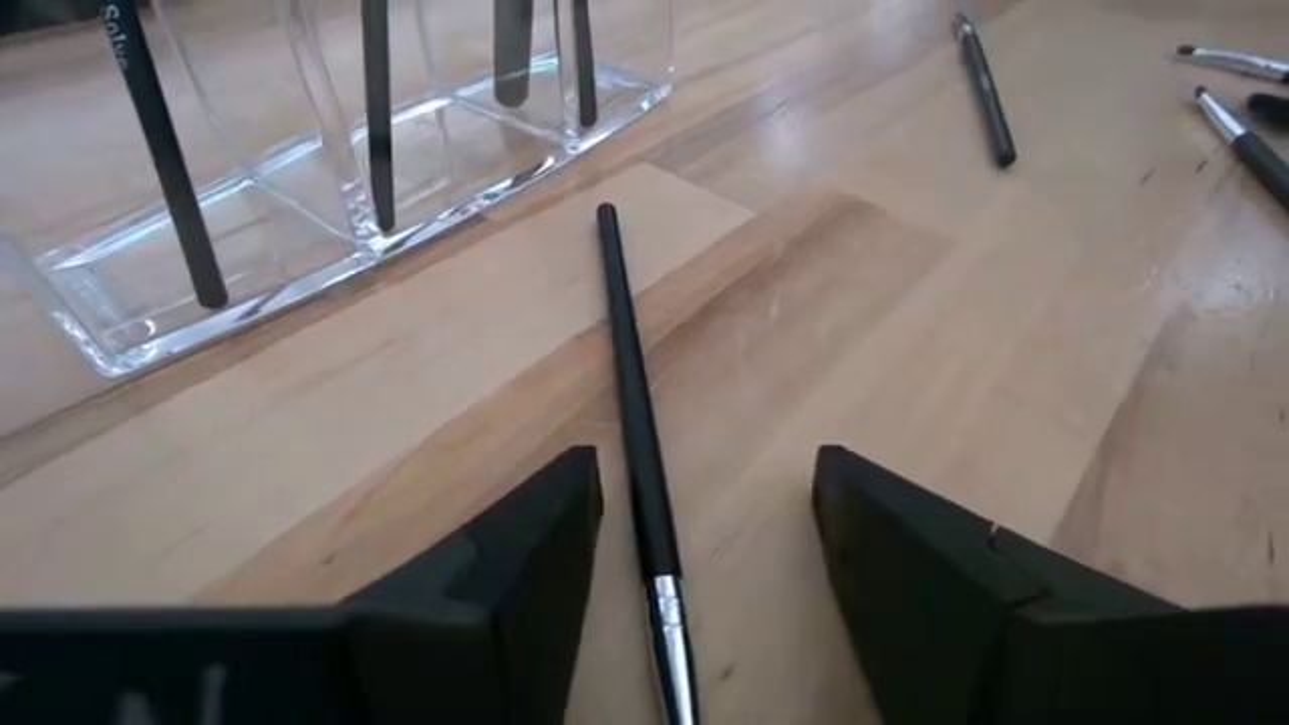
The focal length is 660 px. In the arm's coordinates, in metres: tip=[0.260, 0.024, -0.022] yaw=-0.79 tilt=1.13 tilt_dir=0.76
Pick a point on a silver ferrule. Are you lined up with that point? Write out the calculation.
Silver ferrule: at (665, 585)
Going straight down, the gripper lands at: (710, 482)
Gap right in the image ≈ -0.008 m
Gap up in the image ≈ -0.021 m
Image right, in the arm's axes = (cos(yaw), sin(yaw)) = (cos(-0.79), sin(-0.79)) = (0.704, -0.710)
Image up, in the arm's axes = (-sin(yaw), cos(yaw)) = (0.710, 0.704)
Move = gap right × image right + gap up × image up = -0.008 × (0.704, -0.710) + (-0.021) × (0.710, 0.704) = (-0.021, -0.009) m
New position = tip + move = (0.260, 0.024) + (-0.021, -0.009) = (0.239, 0.015) m
Length of the move = √((-0.021)² + (-0.009)²) = 0.023 m
Lined up (within 0.02 m)? 0.023 ≥ 0.02, so no
